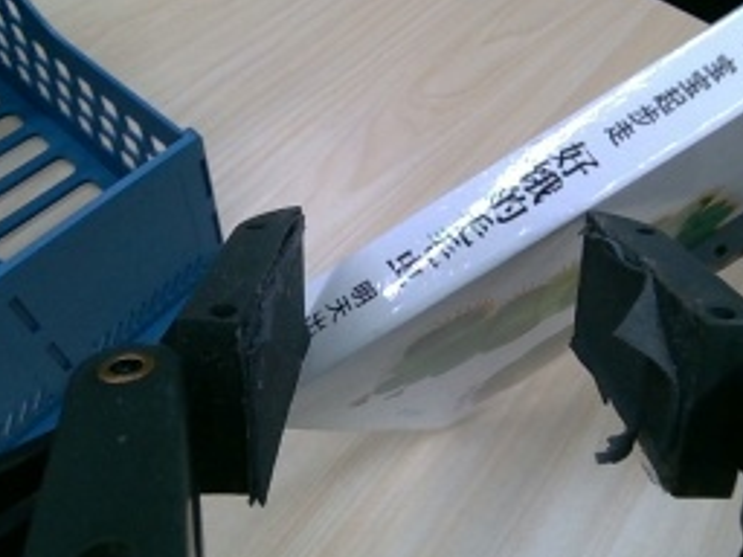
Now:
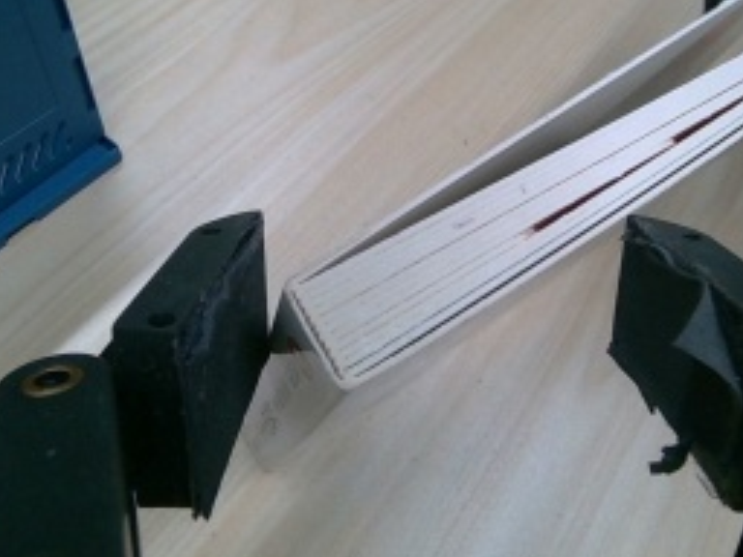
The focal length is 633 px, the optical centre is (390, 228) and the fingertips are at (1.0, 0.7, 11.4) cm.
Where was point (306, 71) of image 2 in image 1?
[375, 197]
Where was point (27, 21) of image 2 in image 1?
[187, 198]
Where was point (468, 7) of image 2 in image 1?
[505, 134]
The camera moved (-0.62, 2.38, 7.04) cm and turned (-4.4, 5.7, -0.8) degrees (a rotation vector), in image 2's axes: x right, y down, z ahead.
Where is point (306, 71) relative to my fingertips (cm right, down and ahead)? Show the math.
Same point in image 1: (375, 197)
Lens distortion: small
Corrected for the turn = (375, 197) rotated by (4.4, -5.7, 0.8) degrees = (312, 147)
Parallax in y = 147 - 71 = 76 px
Pixels from centre = 147 - 228 = -81 px
Depth = (focal length * move down - pixels from centre * move ahead) / parallax = (633 * 2.38 - (-81) * 7.04) / 76 = (1506.54 - (-570.24)) / 76 = 2076.78 / 76 = 27.3 cm
Right of the camera = (x - centre x) * depth / focal length = (306 - 390) * 27.3 / 633 = -3.6 cm
Down from the camera = (y - centre y) * depth / focal length = (71 - 228) * 27.3 / 633 = -6.8 cm
From the fingertips = (right, down, depth) - fingertips = (-3.6, -6.8, 27.3) - (1.0, 0.7, 11.4) = (-4.6, -7.5, 15.9) cm
Between the fingers? no
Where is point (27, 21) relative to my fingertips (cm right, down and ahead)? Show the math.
Same point in image 1: (187, 198)
Lens distortion: small
Corrected for the turn = (187, 198) rotated by (4.4, -5.7, 0.8) degrees = (114, 143)
Parallax in y = 143 - 21 = 122 px
Pixels from centre = 143 - 228 = -85 px
Depth = (focal length * move down - pixels from centre * move ahead) / parallax = (633 * 2.38 - (-85) * 7.04) / 122 = (1506.54 - (-598.4)) / 122 = 2104.94 / 122 = 17.3 cm
Right of the camera = (x - centre x) * depth / focal length = (27 - 390) * 17.3 / 633 = -9.9 cm
Down from the camera = (y - centre y) * depth / focal length = (21 - 228) * 17.3 / 633 = -5.7 cm
From the fingertips = (right, down, depth) - fingertips = (-9.9, -5.7, 17.3) - (1.0, 0.7, 11.4) = (-10.9, -6.4, 5.9) cm
Between the fingers? no
